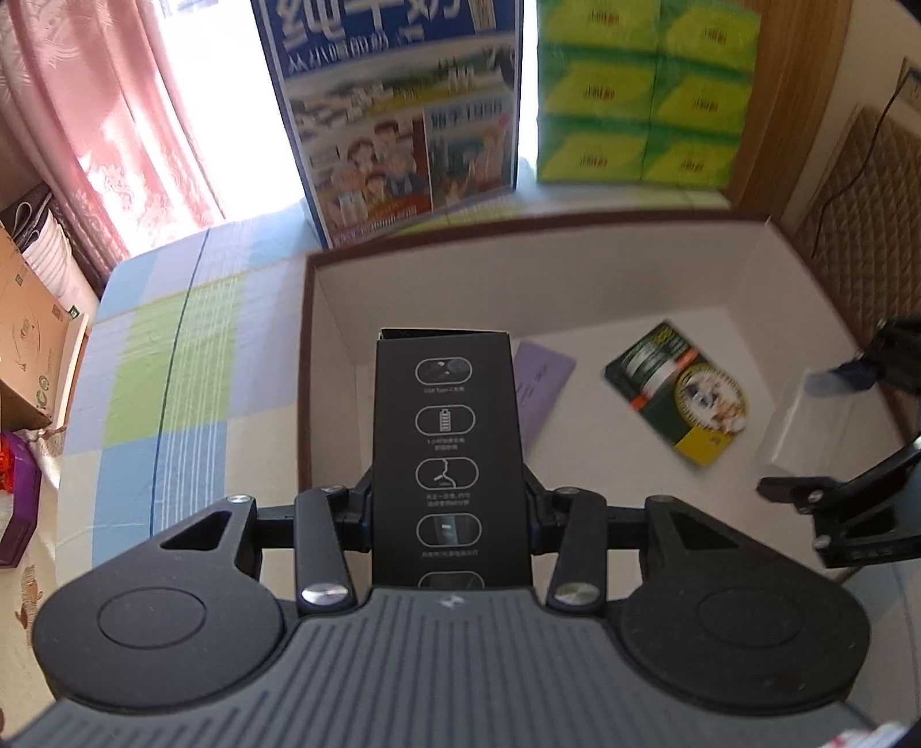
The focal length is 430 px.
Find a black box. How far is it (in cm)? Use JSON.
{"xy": [449, 521], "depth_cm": 10.8}
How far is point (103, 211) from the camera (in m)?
0.983
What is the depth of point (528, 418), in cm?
27.7
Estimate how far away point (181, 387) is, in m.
0.329
